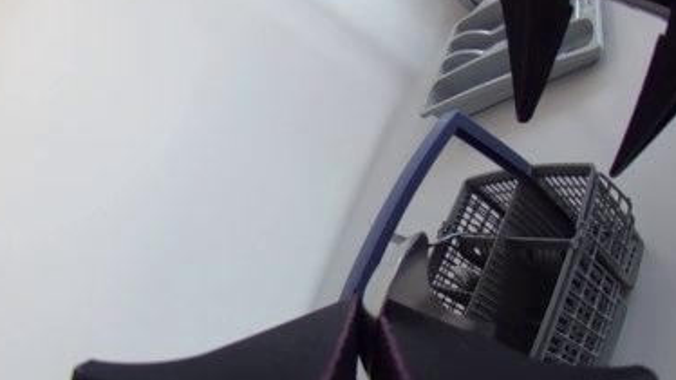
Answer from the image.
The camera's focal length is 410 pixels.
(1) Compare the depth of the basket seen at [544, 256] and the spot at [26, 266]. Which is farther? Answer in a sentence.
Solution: Comparing the basket seen at [544, 256] with the spot at [26, 266], the object at greater depth is the spot at [26, 266].
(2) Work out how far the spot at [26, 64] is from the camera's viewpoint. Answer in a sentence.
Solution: Looking through the camera, the spot at [26, 64] is about 62.2 cm away.
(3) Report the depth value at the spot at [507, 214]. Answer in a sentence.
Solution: The range from the camera to the spot at [507, 214] is 30.7 cm.
